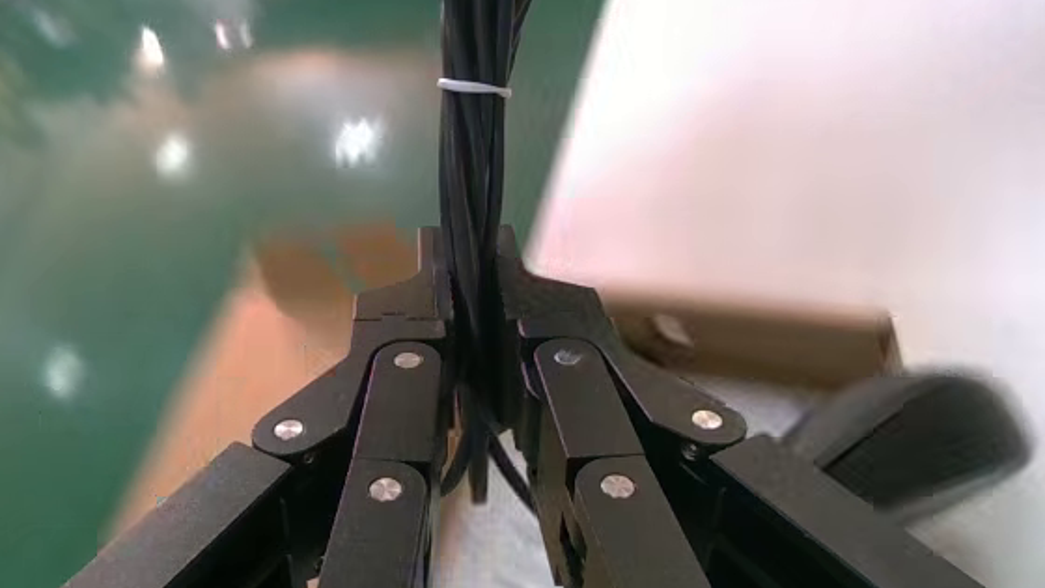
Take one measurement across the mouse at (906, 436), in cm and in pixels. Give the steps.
Real span ≈ 4.5 cm
Opposite edges: (879, 380), (942, 510)
Span in the image = √((942 - 879)² + (510 - 380)²) = 144 px
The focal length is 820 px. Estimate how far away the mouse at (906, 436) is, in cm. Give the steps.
Depth = focal length · real span / span in the image = 820 · 4.5 / 144 = 25.6 cm
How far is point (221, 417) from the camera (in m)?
0.494
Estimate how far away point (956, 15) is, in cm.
38.5
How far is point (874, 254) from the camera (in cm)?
34.6
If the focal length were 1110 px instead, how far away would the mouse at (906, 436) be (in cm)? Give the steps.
Depth = focal length · real span / span in the image = 1110 · 4.5 / 144 = 34.7 cm
